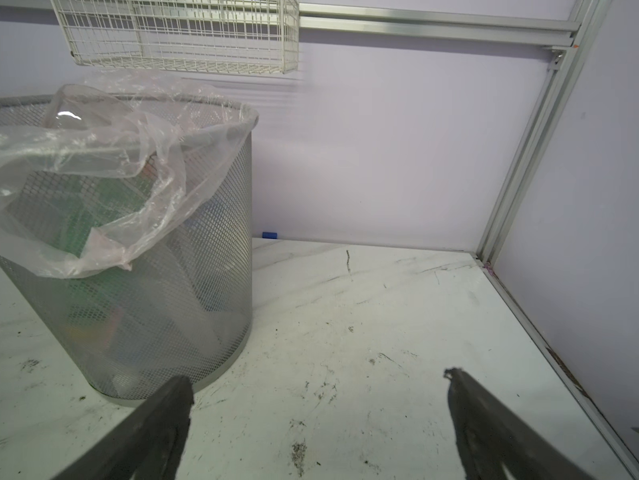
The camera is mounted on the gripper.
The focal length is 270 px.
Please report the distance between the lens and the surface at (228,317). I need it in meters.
0.32 m.
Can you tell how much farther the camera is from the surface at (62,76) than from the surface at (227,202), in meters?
0.24 m.
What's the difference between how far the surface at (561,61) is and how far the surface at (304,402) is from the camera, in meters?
0.10 m.
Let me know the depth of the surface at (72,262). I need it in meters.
0.17 m.
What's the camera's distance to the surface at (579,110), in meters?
0.43 m.
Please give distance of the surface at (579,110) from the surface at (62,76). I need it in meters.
0.90 m.
